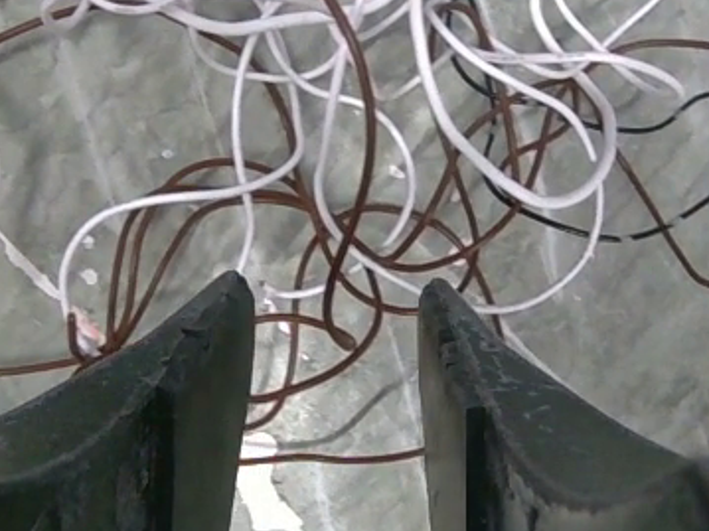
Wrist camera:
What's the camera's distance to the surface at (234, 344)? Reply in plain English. The surface at (234, 344) sits about 125 mm away.
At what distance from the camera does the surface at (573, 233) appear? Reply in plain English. Close to 237 mm.
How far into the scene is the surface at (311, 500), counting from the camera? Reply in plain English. 239 mm or so.
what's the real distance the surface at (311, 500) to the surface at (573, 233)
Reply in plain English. They're about 103 mm apart.
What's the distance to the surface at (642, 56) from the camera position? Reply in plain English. 229 mm from the camera.
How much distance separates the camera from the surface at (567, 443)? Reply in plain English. Its depth is about 81 mm.
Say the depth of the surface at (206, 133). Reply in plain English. I'd estimate 211 mm.
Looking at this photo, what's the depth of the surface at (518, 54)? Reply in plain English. Approximately 219 mm.
